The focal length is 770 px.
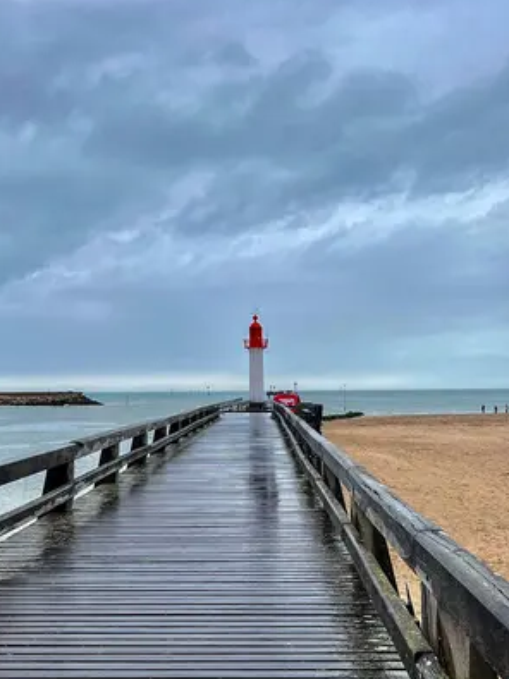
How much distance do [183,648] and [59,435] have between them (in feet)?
169

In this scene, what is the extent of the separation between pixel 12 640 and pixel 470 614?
286cm

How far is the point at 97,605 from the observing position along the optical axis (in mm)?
4910

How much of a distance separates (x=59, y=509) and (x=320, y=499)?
3.04m

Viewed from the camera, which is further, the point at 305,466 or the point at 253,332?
the point at 253,332

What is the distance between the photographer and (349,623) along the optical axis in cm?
450

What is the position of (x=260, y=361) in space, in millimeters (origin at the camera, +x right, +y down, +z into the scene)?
(267, 1024, 33829)

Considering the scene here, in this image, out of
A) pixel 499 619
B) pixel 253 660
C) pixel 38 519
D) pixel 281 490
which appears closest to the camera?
pixel 499 619

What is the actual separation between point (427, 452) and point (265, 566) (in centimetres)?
2759

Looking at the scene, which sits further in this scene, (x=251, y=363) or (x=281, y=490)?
(x=251, y=363)

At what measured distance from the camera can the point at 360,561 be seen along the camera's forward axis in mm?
5119

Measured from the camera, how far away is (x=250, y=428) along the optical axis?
23536 mm

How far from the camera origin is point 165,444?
53.9 ft

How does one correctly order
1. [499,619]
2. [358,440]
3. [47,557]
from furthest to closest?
1. [358,440]
2. [47,557]
3. [499,619]

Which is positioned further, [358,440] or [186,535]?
[358,440]

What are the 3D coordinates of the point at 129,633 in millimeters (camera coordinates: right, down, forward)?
(-723, 1703, 4318)

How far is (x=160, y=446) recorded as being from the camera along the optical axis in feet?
51.7

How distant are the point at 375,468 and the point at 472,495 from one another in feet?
22.5

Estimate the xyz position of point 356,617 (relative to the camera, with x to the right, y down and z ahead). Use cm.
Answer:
(63, 172, 460)

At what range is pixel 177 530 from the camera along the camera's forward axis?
766cm

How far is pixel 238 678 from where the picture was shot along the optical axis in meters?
3.59

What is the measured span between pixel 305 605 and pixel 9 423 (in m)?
76.9

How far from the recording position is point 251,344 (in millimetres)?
32900
